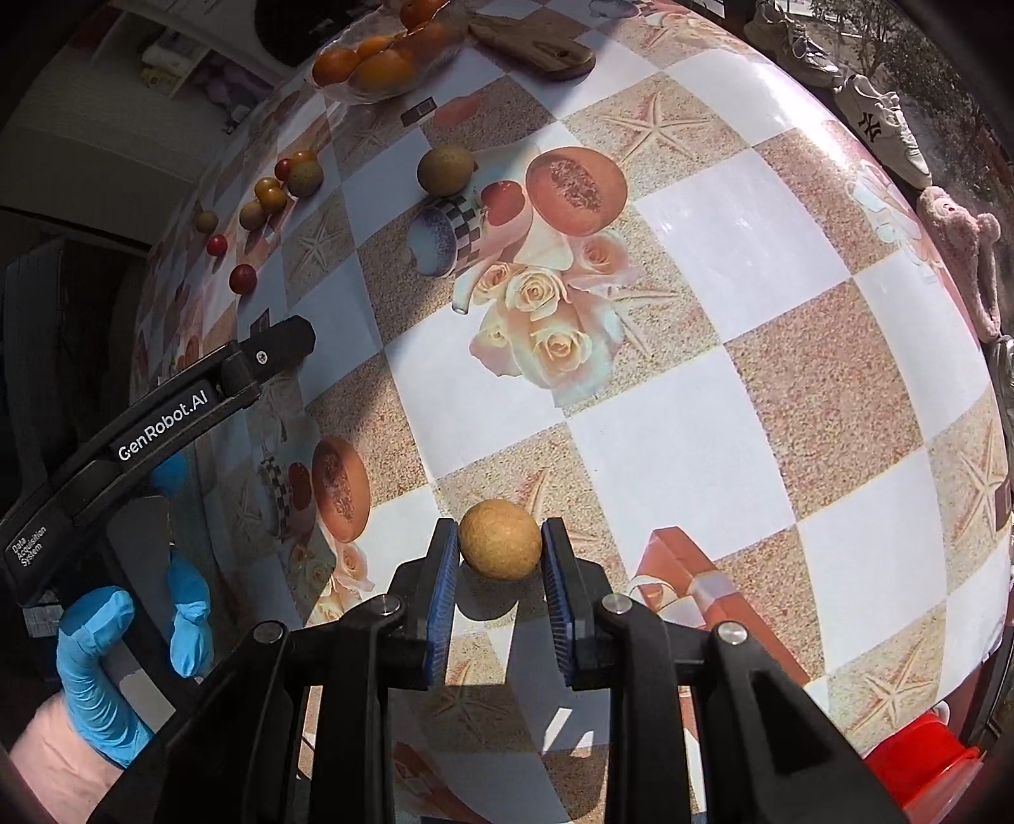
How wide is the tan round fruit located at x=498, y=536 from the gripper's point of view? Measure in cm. 2.4 cm.
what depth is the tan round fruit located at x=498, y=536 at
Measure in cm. 10.7 cm.
